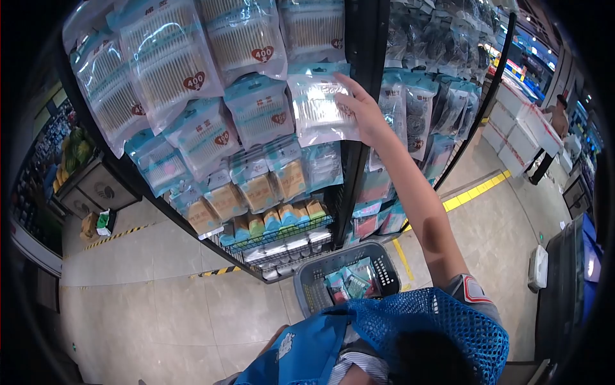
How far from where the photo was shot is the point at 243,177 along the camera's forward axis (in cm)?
43.4

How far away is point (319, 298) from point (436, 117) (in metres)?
1.194

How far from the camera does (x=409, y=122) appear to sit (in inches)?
16.15

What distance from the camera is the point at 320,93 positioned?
27.1cm

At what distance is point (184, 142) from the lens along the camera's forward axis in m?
0.280

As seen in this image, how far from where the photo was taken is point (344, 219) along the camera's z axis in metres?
0.737

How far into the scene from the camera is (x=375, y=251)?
41.29 inches

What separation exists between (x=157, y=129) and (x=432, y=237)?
463 millimetres

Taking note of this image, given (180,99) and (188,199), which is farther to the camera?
(188,199)

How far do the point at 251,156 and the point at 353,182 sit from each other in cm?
27.8

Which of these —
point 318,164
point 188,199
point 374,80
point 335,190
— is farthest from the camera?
point 335,190

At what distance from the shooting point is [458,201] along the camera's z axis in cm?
154.6

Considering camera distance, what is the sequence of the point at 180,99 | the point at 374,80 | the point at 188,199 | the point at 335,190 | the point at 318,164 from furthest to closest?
1. the point at 335,190
2. the point at 318,164
3. the point at 188,199
4. the point at 374,80
5. the point at 180,99

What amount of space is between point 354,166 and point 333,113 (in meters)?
0.219

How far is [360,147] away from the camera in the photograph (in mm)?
435

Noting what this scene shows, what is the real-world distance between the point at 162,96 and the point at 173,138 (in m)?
0.093

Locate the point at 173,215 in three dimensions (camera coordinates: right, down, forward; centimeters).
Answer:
(-35.2, 4.3, 42.3)

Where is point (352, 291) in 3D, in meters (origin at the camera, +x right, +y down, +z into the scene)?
(0.260, 0.555, 1.072)

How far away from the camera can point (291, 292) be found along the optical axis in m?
1.289

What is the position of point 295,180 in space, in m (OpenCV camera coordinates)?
(-0.035, -0.049, 0.513)

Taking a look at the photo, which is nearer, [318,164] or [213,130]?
[213,130]

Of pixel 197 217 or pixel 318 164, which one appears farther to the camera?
pixel 318 164

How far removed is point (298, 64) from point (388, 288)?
109.3 cm
